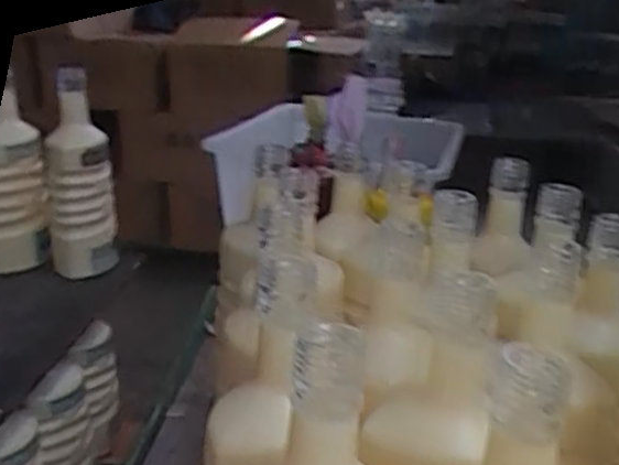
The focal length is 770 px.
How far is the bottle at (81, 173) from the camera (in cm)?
91.1
